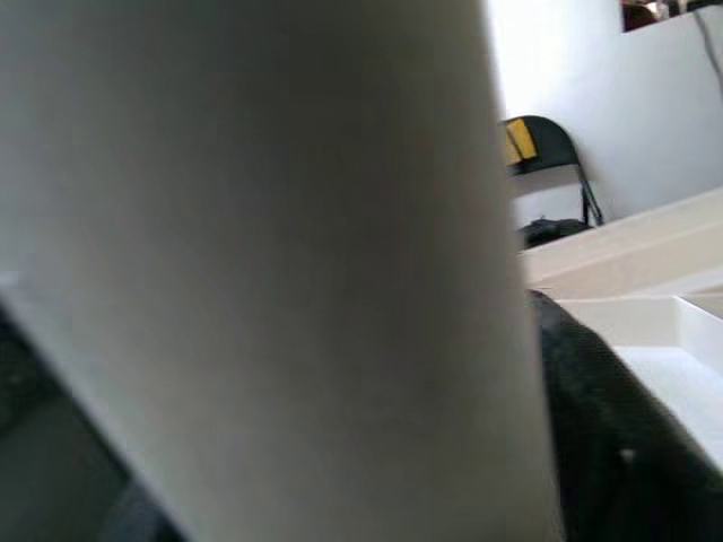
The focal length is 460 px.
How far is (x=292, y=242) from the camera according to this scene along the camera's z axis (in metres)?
0.054

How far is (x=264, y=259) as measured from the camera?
0.180 feet

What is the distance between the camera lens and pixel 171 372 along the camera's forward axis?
0.187 ft

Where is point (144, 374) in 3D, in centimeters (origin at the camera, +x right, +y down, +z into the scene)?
(-2.6, 1.3, 5.6)

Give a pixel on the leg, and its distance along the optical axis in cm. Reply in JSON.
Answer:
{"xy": [261, 250], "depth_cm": 5.5}

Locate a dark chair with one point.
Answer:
(547, 147)

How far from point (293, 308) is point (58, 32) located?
3.5cm

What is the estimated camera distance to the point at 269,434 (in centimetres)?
6.3

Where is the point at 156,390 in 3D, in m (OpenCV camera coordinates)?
(-0.026, 0.016, 0.058)

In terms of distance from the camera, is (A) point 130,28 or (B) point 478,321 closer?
(A) point 130,28

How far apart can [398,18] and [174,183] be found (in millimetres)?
30

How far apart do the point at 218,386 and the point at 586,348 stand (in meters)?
0.051

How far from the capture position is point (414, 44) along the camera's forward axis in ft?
0.163

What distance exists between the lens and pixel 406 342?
2.31 inches

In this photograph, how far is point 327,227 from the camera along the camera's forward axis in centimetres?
5.4

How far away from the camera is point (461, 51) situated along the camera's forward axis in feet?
0.165
